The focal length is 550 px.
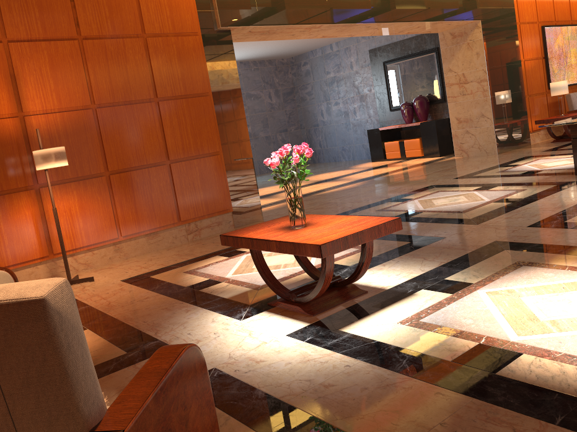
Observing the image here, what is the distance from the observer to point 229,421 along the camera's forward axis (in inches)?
97.9

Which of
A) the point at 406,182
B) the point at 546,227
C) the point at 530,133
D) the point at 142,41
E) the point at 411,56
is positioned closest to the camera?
the point at 546,227

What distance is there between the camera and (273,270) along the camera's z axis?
498 centimetres

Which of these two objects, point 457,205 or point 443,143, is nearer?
point 457,205

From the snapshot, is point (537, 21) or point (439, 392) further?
point (537, 21)

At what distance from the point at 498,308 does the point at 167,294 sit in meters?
2.75

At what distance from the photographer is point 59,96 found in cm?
612

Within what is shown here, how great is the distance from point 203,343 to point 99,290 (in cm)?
226

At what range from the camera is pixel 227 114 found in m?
7.51

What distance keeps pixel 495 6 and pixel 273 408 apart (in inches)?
433

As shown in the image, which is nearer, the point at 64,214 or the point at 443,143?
the point at 64,214

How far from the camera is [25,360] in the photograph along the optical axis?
135 cm

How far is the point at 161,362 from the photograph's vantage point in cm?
170

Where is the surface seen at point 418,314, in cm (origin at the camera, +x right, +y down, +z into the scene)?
(79, 60, 336)

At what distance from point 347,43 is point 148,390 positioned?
1490 cm

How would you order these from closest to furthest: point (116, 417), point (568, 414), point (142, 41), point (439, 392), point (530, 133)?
point (116, 417), point (568, 414), point (439, 392), point (142, 41), point (530, 133)

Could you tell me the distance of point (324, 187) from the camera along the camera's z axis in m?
10.6

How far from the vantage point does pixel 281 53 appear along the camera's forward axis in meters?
16.1

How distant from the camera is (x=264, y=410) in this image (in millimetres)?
2534

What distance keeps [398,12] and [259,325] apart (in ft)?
24.6

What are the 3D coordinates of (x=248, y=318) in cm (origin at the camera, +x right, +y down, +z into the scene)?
(-27, 70, 381)

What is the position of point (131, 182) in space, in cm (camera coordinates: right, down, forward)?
(-191, -41, 667)

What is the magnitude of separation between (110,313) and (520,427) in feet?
10.9
